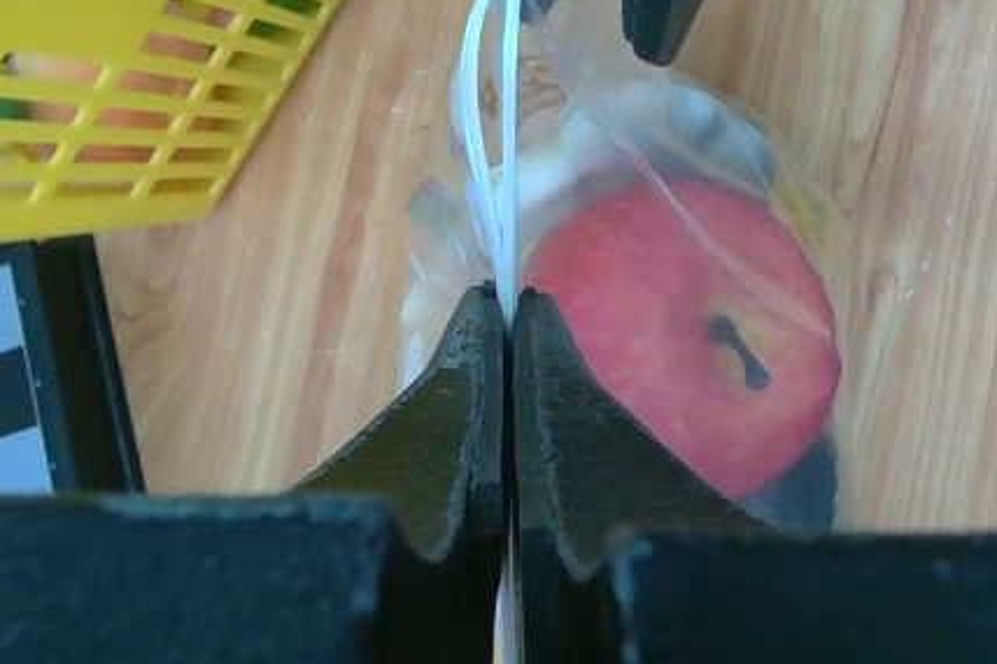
> Please report the distance between the lens and the large red apple. Roughly is fine.
Approx. 0.21 m.
> Compute the lateral displacement of the large red apple from the center of the fingertips. Roughly is fine.
Right: 0.04 m.
